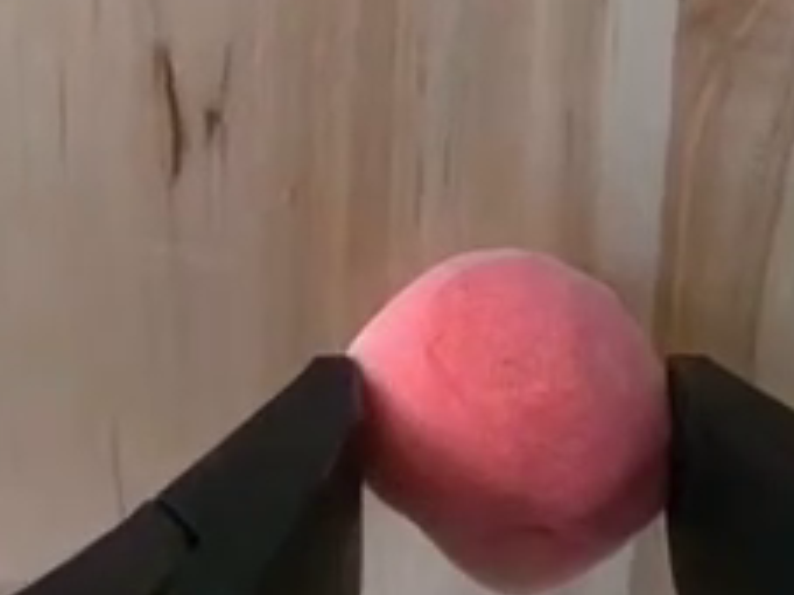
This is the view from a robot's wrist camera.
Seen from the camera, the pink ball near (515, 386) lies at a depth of 3.9 inches.
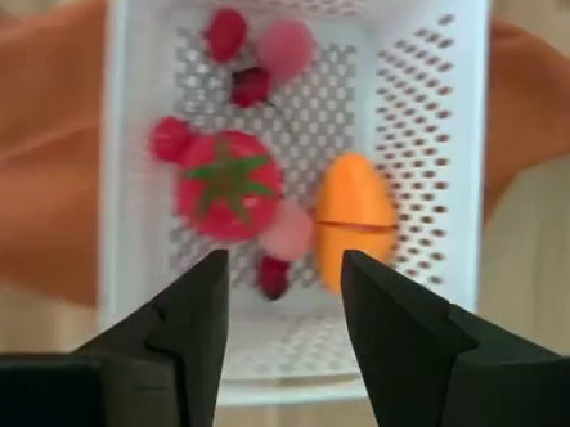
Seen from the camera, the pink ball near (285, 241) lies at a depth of 8.7 inches.
